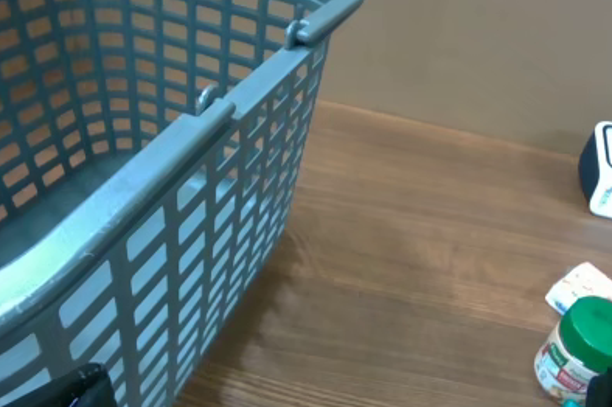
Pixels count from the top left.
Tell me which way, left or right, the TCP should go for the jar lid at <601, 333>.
right
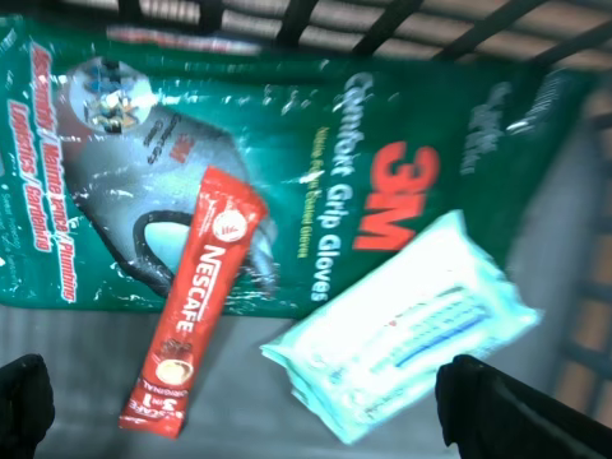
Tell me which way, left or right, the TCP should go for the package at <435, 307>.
right
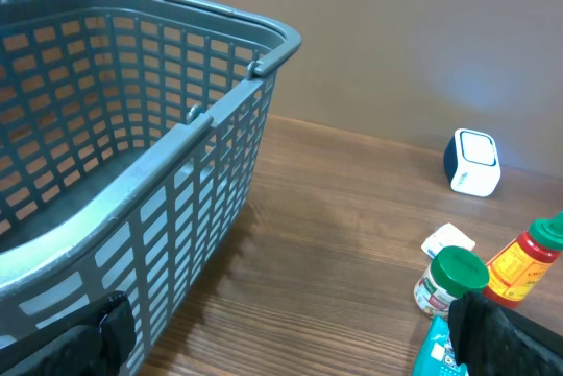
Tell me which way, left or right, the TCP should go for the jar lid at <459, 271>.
right
